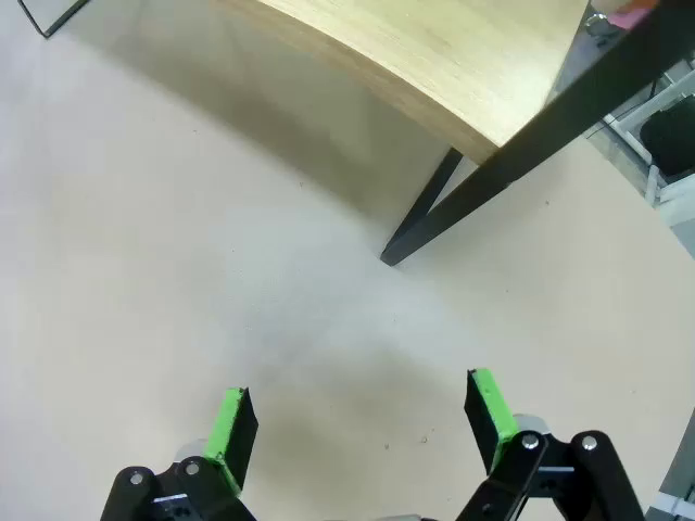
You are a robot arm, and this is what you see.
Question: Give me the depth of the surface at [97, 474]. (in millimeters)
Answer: Approximately 212 mm

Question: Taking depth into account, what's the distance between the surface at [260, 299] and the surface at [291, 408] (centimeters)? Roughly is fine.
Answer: Approximately 7 cm

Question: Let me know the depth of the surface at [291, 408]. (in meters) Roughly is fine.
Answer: Approximately 0.24 m

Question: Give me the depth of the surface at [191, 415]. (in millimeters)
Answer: Approximately 231 mm

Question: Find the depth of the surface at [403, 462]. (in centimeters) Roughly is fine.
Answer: Approximately 24 cm

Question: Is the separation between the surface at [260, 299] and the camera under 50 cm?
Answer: Yep

